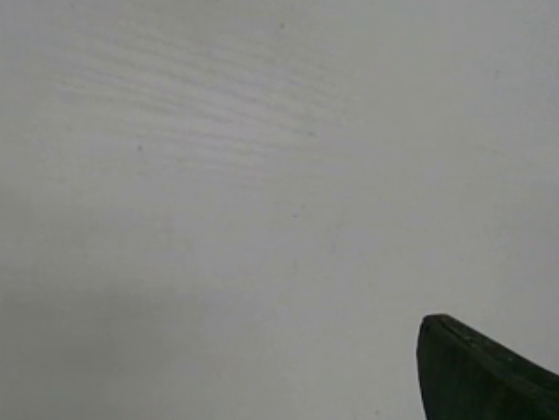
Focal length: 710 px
camera range to the spot at pixel <483, 129> (metres):
0.358
camera range to the spot at pixel <111, 207> (metres):
0.251
camera range to the spot at pixel <239, 248> (metres):
0.288
